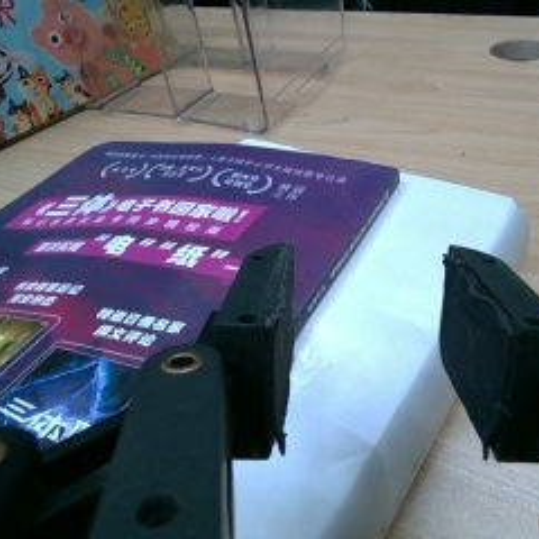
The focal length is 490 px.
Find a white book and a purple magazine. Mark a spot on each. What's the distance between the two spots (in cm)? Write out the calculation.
White book: at (439, 225), depth ≈ 18.8 cm
Purple magazine: at (79, 279), depth ≈ 17.8 cm
Offset in the image plane ≈ 13.5 cm
Depth offset = 18.8 - 17.8 = 1.0 cm
Total distance = √(offset in the image plane² + depth offset²) = √(13.5² + 1.0²) = 13.5 cm
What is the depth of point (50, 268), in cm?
18.9
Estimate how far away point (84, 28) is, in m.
0.40
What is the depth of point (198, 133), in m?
0.36
